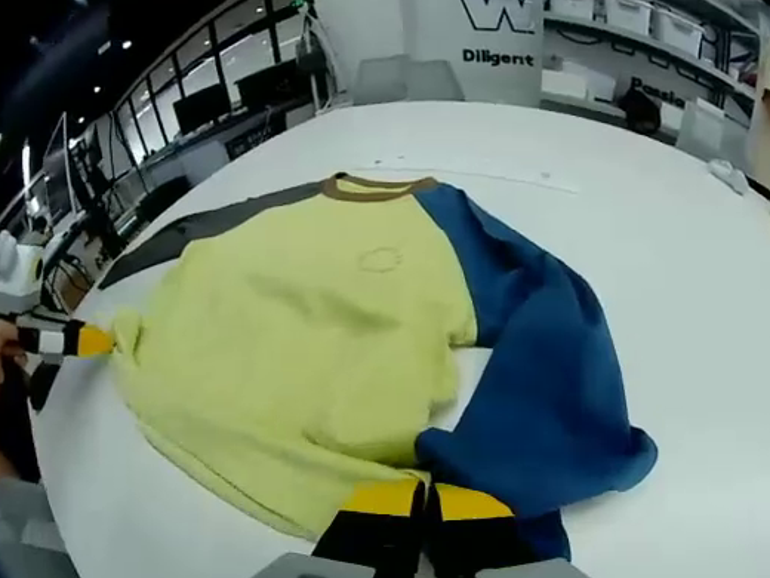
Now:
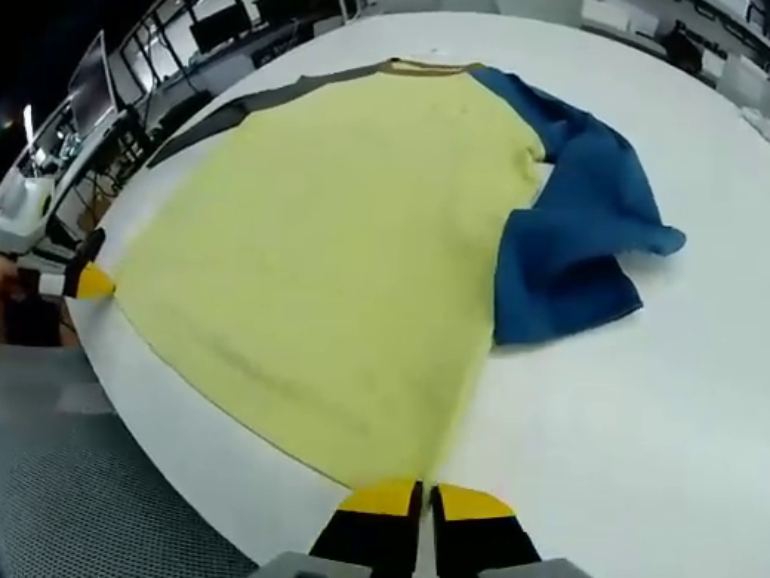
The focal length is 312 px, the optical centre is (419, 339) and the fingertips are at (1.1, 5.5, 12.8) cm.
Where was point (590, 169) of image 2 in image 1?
[541, 354]
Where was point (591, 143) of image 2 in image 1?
[548, 309]
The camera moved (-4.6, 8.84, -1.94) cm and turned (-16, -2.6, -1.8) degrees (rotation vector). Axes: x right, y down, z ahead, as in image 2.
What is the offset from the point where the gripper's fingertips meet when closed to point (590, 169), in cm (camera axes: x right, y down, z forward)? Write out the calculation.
Match in image 1: (541, 354)
Lens distortion: too large to triangulate
Depth ≈ 16.6 cm
Right of the camera ≈ 11.6 cm
Down from the camera ≈ -11.6 cm
Offset = (right, down, depth) - fingertips = (11.6, -11.6, 16.6) - (1.1, 5.5, 12.8) = (10.5, -17.1, 3.8) cm
Is that point where the fingertips would close? no
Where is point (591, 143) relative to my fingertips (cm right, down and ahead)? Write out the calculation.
Match in image 1: (548, 309)
Lens distortion: too large to triangulate
Depth ≈ 16.9 cm
Right of the camera ≈ 12.6 cm
Down from the camera ≈ -14.4 cm
Offset = (right, down, depth) - fingertips = (12.6, -14.4, 16.9) - (1.1, 5.5, 12.8) = (11.5, -19.9, 4.1) cm
Is that point where the fingertips would close? no
